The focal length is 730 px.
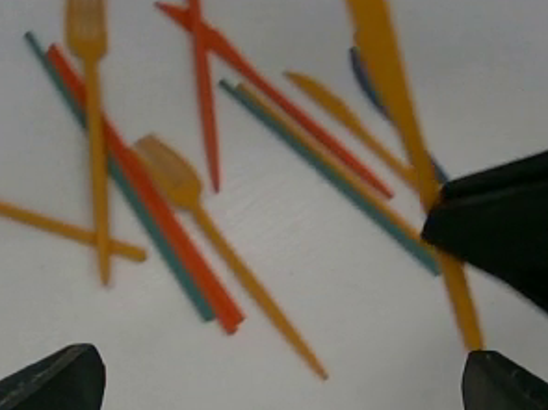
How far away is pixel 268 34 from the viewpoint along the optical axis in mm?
473

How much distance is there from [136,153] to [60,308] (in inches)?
3.84

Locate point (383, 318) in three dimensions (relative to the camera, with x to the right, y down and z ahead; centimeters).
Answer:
(6.9, 7.2, 45.3)

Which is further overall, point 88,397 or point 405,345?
point 405,345

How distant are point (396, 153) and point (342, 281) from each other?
98 millimetres

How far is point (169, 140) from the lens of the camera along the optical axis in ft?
1.414

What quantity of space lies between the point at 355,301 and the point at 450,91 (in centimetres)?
17.2

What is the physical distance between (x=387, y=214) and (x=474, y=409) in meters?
0.339

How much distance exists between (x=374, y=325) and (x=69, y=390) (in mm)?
337

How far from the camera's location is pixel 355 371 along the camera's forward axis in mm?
437

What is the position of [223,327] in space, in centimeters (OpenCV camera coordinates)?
(-2.8, 7.0, 41.1)

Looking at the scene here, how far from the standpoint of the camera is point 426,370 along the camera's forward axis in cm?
45.6

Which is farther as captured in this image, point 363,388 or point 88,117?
point 363,388

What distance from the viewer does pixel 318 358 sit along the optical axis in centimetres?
43.0

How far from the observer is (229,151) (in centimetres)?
44.3

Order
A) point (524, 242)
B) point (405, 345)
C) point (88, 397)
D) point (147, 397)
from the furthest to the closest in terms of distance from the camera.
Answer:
1. point (405, 345)
2. point (147, 397)
3. point (524, 242)
4. point (88, 397)

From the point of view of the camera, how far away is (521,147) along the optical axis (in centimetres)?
52.9

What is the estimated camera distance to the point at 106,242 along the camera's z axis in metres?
0.395

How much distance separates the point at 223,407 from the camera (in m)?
0.402

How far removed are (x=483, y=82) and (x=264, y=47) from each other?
16.9cm

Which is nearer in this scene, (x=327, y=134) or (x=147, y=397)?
(x=147, y=397)

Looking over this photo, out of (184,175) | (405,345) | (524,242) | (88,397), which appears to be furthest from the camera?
(405,345)

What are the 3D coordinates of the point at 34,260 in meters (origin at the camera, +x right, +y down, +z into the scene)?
(-0.126, 0.030, 0.386)
